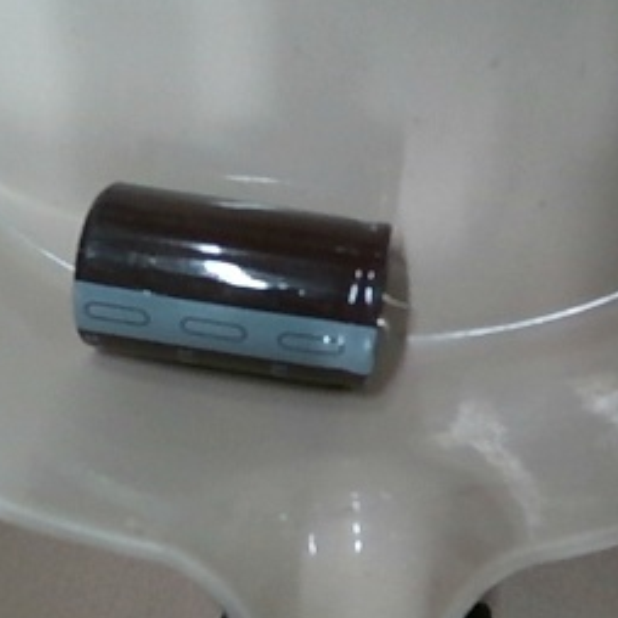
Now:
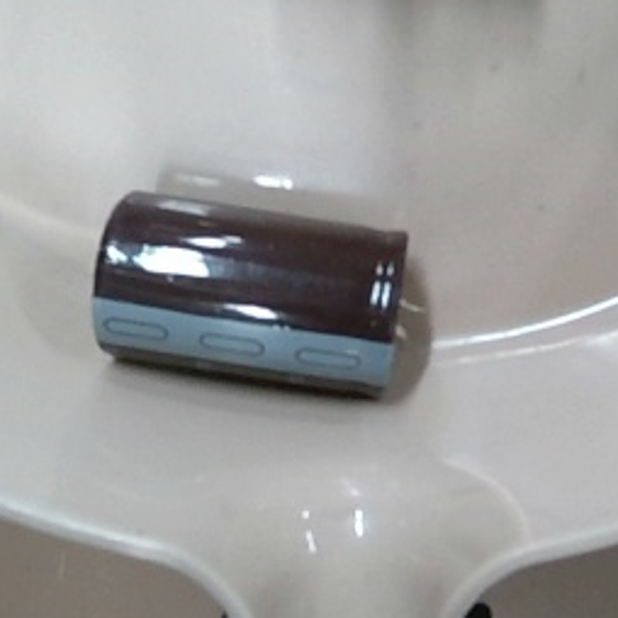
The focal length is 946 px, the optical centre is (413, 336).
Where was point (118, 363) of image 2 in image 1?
moved
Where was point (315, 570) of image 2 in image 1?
moved
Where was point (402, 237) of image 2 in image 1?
moved
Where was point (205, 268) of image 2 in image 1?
moved
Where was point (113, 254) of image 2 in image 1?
moved
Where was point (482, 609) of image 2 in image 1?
on the gripper
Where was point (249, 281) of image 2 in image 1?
moved
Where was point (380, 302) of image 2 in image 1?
moved
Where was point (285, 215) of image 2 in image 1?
moved
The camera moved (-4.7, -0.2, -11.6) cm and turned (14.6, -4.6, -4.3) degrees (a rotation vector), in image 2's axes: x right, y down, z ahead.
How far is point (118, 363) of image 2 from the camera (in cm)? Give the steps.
Same point in image 1: it moved, so can't triangulate
Depth: about 18.3 cm
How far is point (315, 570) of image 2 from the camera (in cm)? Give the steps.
Same point in image 1: it moved, so can't triangulate
Depth: about 15.0 cm
